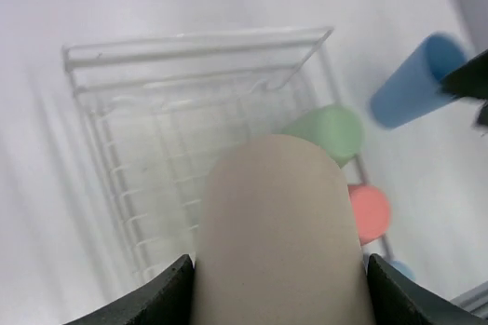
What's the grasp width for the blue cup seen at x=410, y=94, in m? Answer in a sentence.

The span of the blue cup seen at x=410, y=94 from edge to edge is 0.074 metres.

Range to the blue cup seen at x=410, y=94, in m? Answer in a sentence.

Relative to the camera, the blue cup seen at x=410, y=94 sits at a depth of 0.464 metres.

